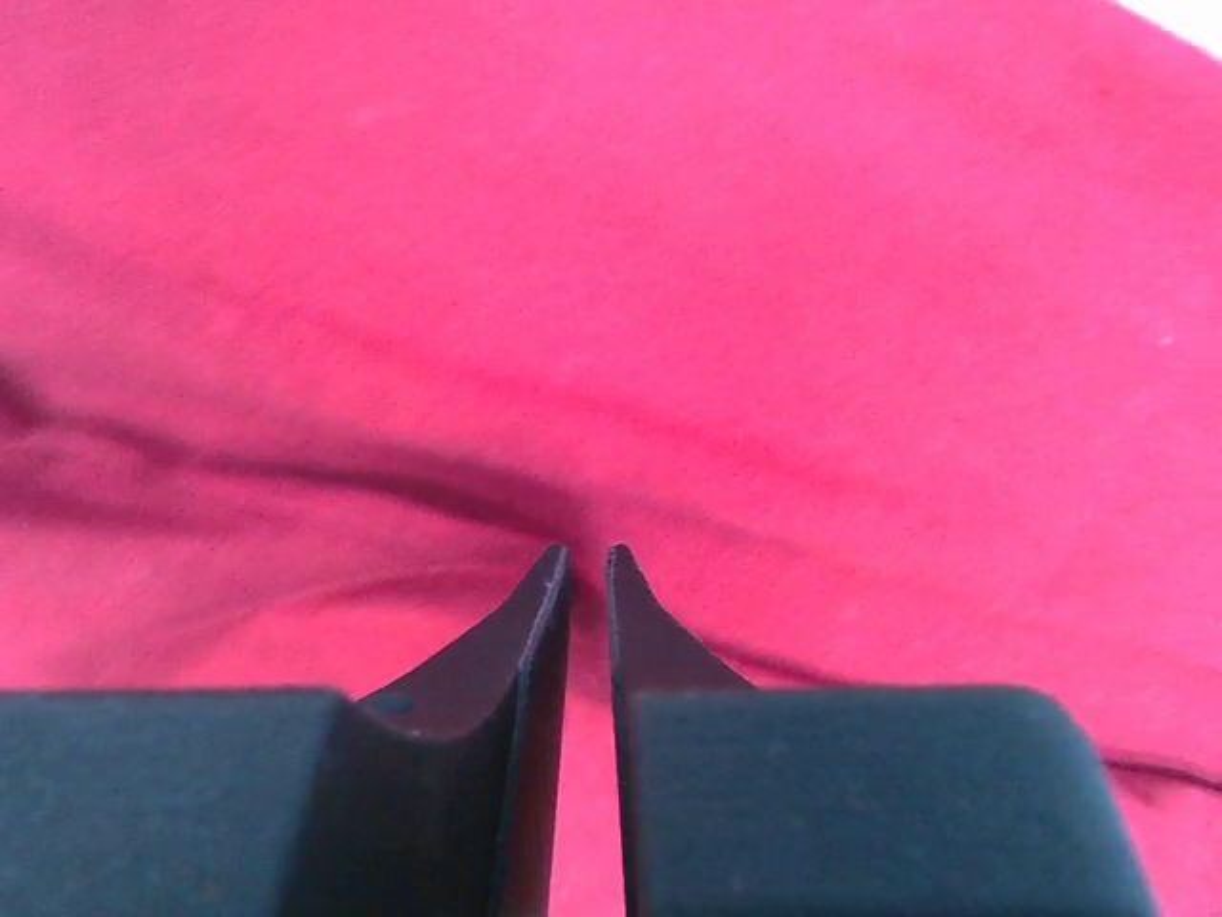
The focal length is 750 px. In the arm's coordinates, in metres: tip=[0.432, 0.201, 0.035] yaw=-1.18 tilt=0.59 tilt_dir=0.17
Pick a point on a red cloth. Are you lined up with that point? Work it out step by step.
Red cloth: at (816, 300)
Spot straight below the gripper: (579, 537)
Error right in the picture ≈ 0.050 m
Error up in the picture ≈ 0.049 m
Picture right, in the arm's axes = (cos(yaw), sin(yaw)) = (cos(-1.18), sin(-1.18)) = (0.381, -0.925)
Picture up, in the arm's axes = (-sin(yaw), cos(yaw)) = (0.925, 0.381)
Move = error right * picture right + error up * picture up = 0.050 * (0.381, -0.925) + 0.049 * (0.925, 0.381) = (0.064, -0.028) m
Target = tip + move = (0.432, 0.201) + (0.064, -0.028) = (0.496, 0.173) m
Length of the move = sqrt(0.064^2 + (-0.028)^2) = 0.070 m
Lined up (within 0.02 m)? 0.070 >= 0.02, so no
